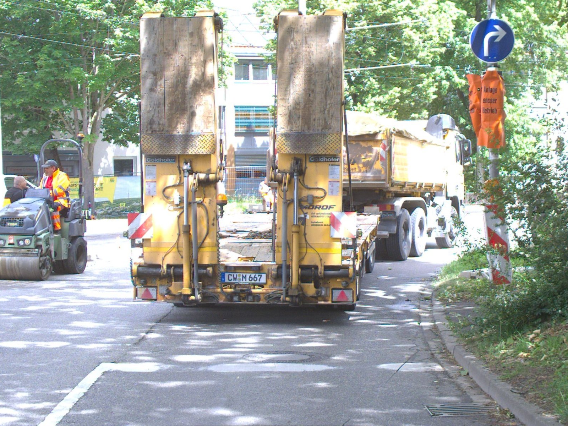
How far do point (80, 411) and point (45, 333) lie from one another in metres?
4.68

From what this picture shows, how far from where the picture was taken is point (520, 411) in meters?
8.27

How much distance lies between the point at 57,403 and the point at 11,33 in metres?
40.6

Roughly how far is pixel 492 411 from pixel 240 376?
2402mm

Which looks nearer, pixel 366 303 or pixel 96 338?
pixel 96 338

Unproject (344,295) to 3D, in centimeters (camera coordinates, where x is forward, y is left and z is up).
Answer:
(1329, -66, -89)

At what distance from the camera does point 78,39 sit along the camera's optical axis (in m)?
44.5

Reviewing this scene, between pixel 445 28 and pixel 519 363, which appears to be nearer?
pixel 519 363

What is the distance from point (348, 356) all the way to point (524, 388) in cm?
287

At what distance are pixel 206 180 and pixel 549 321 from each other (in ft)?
13.7

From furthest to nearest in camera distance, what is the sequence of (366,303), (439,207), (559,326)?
(439,207)
(366,303)
(559,326)

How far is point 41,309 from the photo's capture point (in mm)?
15514

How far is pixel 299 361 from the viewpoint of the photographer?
11.1 m

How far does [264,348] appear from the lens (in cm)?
1193

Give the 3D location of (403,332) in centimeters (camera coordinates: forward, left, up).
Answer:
(1327, -130, -129)

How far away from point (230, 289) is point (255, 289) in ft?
0.89

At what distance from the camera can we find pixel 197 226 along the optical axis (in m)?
13.2

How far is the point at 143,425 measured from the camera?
8.10 metres

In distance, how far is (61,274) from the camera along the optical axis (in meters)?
20.2

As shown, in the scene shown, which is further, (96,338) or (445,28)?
(445,28)

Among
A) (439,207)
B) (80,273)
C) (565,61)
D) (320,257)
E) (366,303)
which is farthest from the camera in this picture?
(565,61)

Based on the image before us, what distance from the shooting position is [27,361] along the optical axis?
1092 cm

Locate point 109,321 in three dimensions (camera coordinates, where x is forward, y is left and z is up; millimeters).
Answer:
(14274, 2048, -1270)
